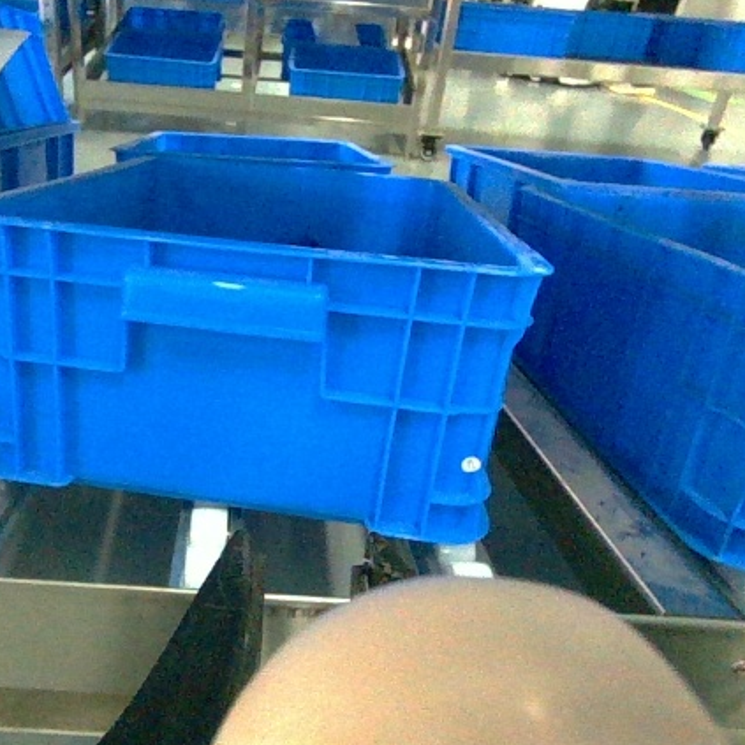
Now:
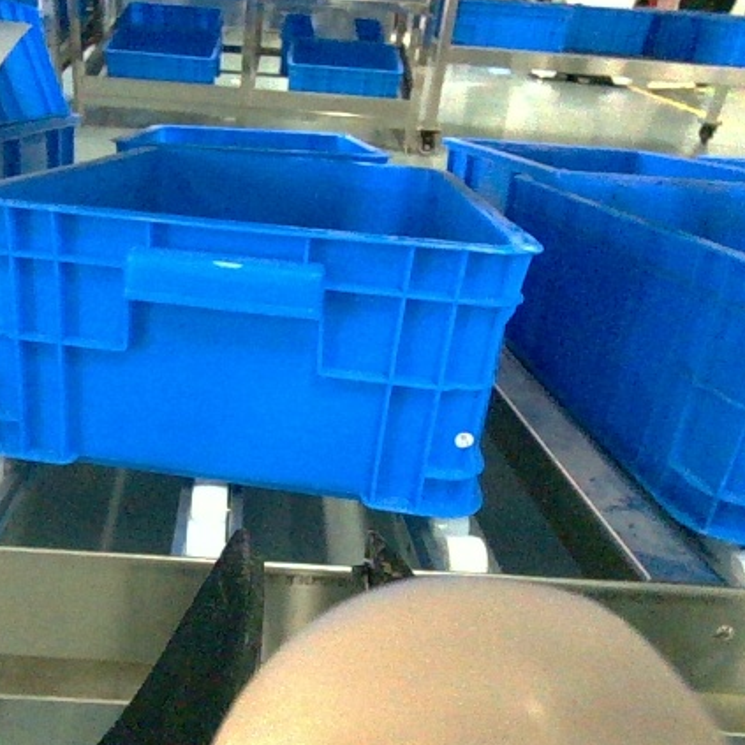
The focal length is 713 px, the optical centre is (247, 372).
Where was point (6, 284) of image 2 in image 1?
[0, 303]
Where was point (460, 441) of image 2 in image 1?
[467, 465]
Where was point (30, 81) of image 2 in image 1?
[29, 89]
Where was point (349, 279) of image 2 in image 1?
[353, 300]
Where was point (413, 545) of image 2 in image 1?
[417, 571]
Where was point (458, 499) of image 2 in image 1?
[465, 524]
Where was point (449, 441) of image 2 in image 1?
[456, 465]
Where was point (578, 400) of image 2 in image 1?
[585, 418]
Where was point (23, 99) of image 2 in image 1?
[22, 107]
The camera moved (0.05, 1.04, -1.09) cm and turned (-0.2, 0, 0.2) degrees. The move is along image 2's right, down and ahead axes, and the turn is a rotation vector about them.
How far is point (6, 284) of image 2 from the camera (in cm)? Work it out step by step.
Match in image 1: (0, 303)
Lens distortion: small
Without the rotation = (0, 303) rotated by (0.2, 0, -0.2) degrees = (0, 301)
Parallax in y = 301 - 284 = 17 px
Pixels from centre = 301 - 372 = -71 px
Depth = (focal length * move down - pixels from centre * move ahead) / parallax = (713 * 1.04 - (-71) * (-1.09)) / 17 = (741.52 - 77.39) / 17 = 664.13 / 17 = 39.1 cm
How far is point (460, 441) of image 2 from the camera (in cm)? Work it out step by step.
Match in image 1: (467, 465)
Lens distortion: small
Without the rotation = (467, 465) rotated by (0.2, 0, -0.2) degrees = (467, 462)
Parallax in y = 462 - 441 = 21 px
Pixels from centre = 462 - 372 = 90 px
Depth = (focal length * move down - pixels from centre * move ahead) / parallax = (713 * 1.04 - 90 * (-1.09)) / 21 = (741.52 - (-98.1)) / 21 = 839.62 / 21 = 40.0 cm
